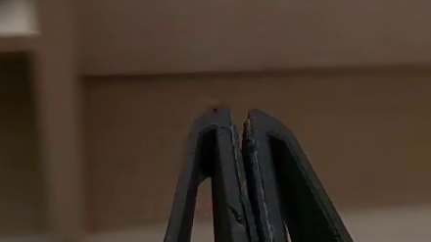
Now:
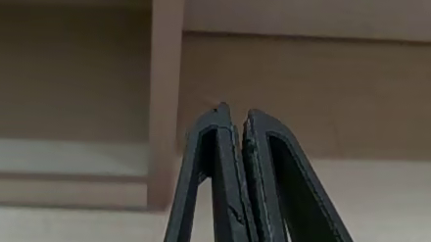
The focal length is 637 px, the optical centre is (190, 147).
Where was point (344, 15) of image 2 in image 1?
[260, 46]
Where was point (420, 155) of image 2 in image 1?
[356, 203]
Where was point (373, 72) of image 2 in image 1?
[297, 108]
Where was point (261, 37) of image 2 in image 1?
[172, 76]
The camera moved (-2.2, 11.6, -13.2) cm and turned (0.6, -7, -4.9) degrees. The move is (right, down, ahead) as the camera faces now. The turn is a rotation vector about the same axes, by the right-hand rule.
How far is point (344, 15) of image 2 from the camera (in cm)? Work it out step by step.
Match in image 1: (260, 46)
Lens distortion: small
Corrected for the turn = (260, 46) rotated by (-0.6, 7, 4.9) degrees = (348, 61)
Shift in y = 61 − 15 = 46 px
Pixels from centre = 61 − 147 = -86 px
Depth = (focal length × move down − pixels from centre × move ahead) / shift = (637 × 11.6 − (-86) × (-13.2)) / 46 = (7389.2 − 1135.2) / 46 = 6254 / 46 = 136.0 cm
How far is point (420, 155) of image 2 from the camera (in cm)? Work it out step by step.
Match in image 1: (356, 203)
Lens distortion: small
Corrected for the turn = (356, 203) rotated by (-0.6, 7, 4.9) degrees = (436, 230)
Shift in y = 230 − 155 = 75 px
Pixels from centre = 230 − 147 = 83 px
Depth = (focal length × move down − pixels from centre × move ahead) / shift = (637 × 11.6 − 83 × (-13.2)) / 75 = (7389.2 − (-1095.6)) / 75 = 8484.8 / 75 = 113.1 cm
